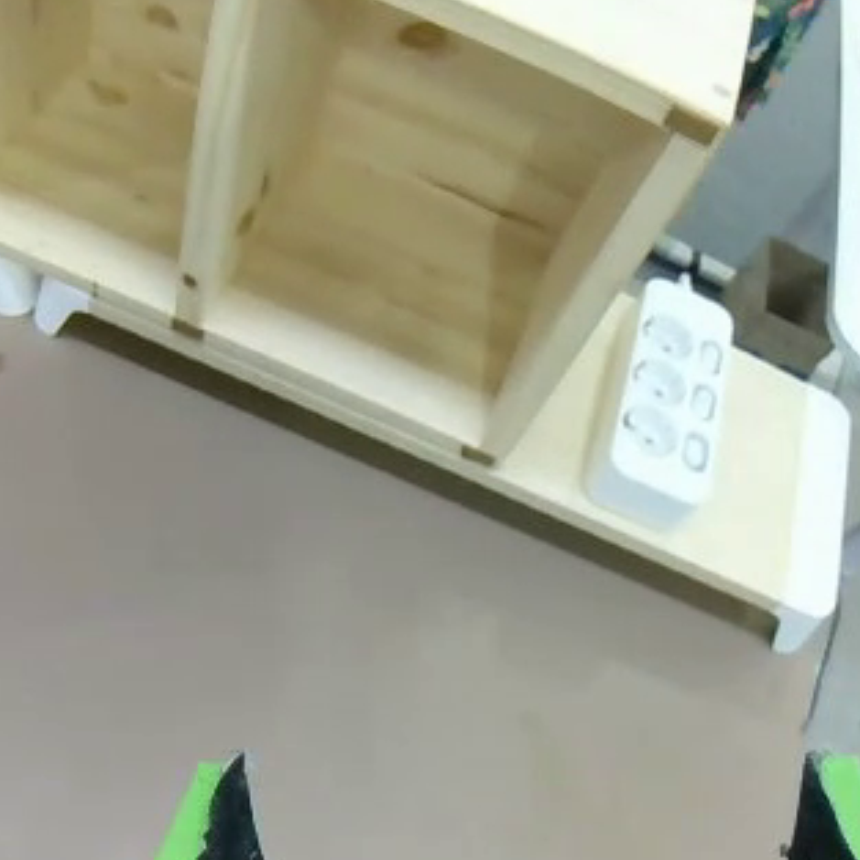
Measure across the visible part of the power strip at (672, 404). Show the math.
True size ≈ 7.6 cm
Endpoints: (608, 387), (719, 417)
Size in the image = √((719 − 608)² + (417 − 387)²) = 115 px
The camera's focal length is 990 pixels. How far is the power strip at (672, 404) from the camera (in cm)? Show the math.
Distance from the camera = focal length × true size ÷ size in the image = 990 × 7.6 ÷ 115 = 65.4 cm
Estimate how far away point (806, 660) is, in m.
0.681
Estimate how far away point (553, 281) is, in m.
0.576
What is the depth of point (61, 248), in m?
0.548
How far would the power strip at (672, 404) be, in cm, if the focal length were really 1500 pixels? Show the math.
Distance from the camera = focal length × true size ÷ size in the image = 1500 × 7.6 ÷ 115 = 99.1 cm
